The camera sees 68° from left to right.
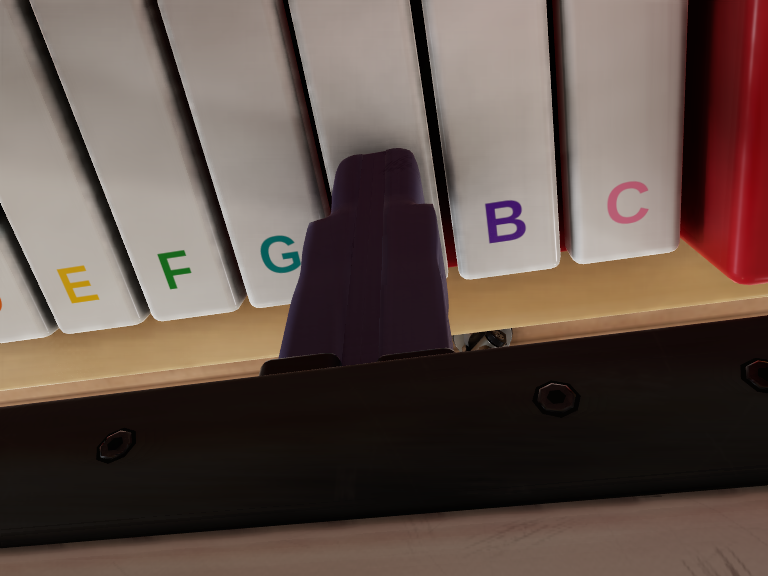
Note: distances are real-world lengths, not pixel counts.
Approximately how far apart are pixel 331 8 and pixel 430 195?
0.05 m

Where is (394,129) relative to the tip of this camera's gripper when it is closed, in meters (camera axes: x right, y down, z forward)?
(0.003, -0.014, -0.004)

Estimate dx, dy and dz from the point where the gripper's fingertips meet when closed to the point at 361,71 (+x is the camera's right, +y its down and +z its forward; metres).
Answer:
(-0.005, -0.027, -0.009)

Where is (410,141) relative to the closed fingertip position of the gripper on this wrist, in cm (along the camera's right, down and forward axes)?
(0.7, -1.1, -0.3)

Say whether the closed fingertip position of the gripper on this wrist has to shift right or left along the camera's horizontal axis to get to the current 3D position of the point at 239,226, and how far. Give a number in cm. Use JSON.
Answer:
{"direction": "left", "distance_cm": 4.0}

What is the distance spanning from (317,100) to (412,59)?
1.02 inches

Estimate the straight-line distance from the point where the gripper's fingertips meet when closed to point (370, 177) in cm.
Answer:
1.7

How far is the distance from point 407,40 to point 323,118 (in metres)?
0.03

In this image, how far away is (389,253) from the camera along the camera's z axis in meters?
0.11

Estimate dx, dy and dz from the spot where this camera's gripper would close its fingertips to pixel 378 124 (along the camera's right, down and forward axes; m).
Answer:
(-0.001, -0.015, -0.004)

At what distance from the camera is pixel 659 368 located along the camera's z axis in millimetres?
60

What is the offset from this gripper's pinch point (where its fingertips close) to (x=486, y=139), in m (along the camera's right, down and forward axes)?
(0.027, -0.011, -0.005)

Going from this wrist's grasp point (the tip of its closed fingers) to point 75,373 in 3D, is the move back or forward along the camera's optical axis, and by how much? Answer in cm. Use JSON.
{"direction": "forward", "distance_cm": 9.5}

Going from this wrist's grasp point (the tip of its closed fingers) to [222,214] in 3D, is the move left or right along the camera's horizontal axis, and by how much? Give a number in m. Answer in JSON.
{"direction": "left", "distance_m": 0.048}

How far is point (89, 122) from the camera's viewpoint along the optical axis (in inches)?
5.93

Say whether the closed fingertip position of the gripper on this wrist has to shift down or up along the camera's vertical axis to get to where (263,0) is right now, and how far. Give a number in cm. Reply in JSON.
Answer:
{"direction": "up", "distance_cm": 4.2}

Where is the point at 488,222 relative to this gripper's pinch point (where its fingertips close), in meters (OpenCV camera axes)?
(0.029, 0.009, 0.004)

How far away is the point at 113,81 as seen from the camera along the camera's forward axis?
0.478ft

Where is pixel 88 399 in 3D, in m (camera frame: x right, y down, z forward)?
(-0.038, 0.014, 0.073)

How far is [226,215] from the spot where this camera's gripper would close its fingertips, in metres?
0.04
